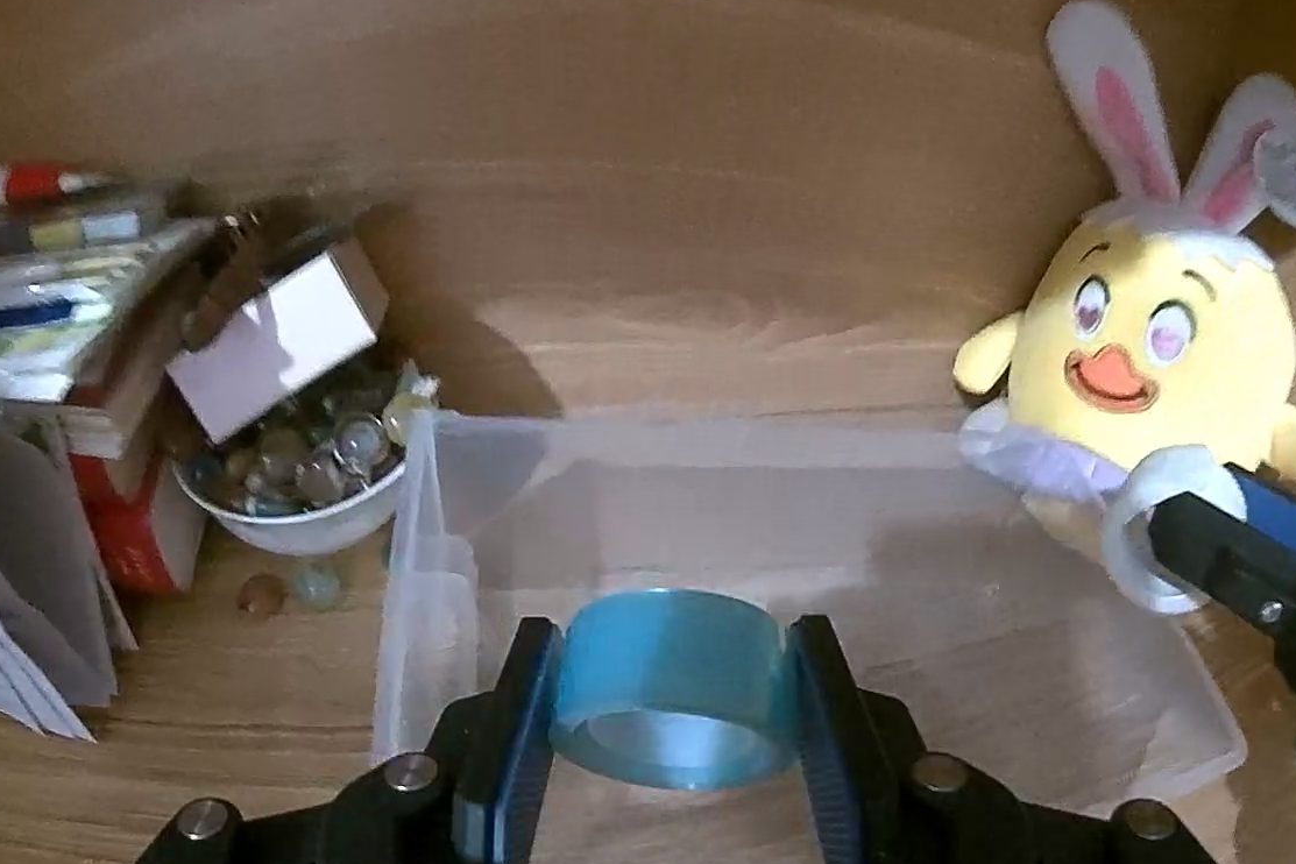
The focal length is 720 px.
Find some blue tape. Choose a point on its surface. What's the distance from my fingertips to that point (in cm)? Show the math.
Where the fingertips would meet: pixel (675, 643), depth ≈ 13.1 cm
Blue tape: pixel (674, 689), depth ≈ 9.2 cm
Forward = object depth − fingertip depth = 9.2 − 13.1 = -3.9 cm
Right of the fingertips ≈ 0.0 cm
Down from the fingertips ≈ -0.4 cm
Distance = √(forward² + right² + down²) = √((-3.9)² + 0.0² + (-0.4)²) = 3.9 cm
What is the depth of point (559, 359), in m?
0.328
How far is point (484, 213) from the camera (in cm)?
27.2
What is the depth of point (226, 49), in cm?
19.4
